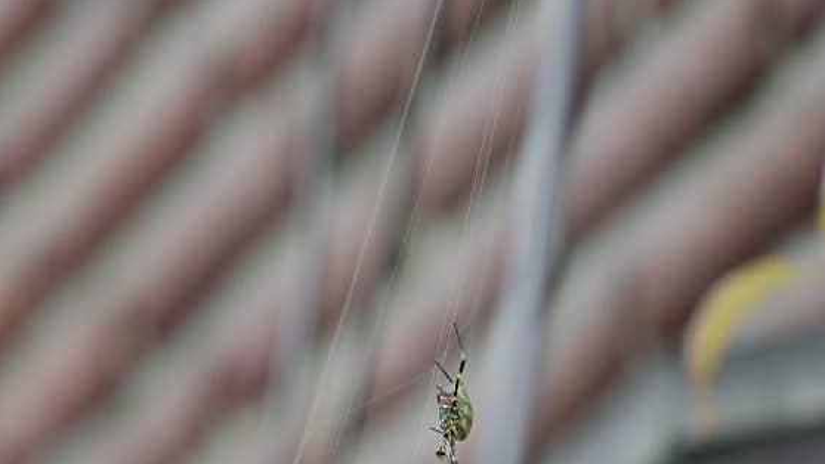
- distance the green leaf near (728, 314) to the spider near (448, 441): 14.4 cm.
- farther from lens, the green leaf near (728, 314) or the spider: The spider.
